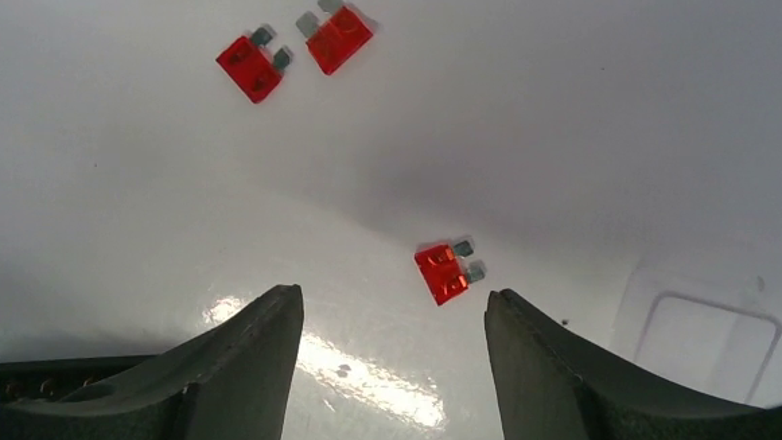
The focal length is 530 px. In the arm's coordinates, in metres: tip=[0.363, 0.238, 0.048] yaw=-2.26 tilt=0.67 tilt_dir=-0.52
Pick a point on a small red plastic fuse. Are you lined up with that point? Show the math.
Small red plastic fuse: pixel (446, 275)
Spot straight below the gripper: (399, 268)
Error right in the picture ≈ 0.016 m
Error up in the picture ≈ -0.001 m
Picture right, in the arm's axes = (cos(yaw), sin(yaw)) = (cos(-2.26), sin(-2.26)) = (-0.636, -0.772)
Picture up, in the arm's axes = (-sin(yaw), cos(yaw)) = (0.772, -0.636)
Move = error right × picture right + error up × picture up = 0.016 × (-0.636, -0.772) + (-0.001) × (0.772, -0.636) = (-0.011, -0.012) m
New position = tip + move = (0.363, 0.238) + (-0.011, -0.012) = (0.352, 0.226) m
Length of the move = √((-0.011)² + (-0.012)²) = 0.016 m
Lined up (within 0.02 m)? 0.016 < 0.02, so yes
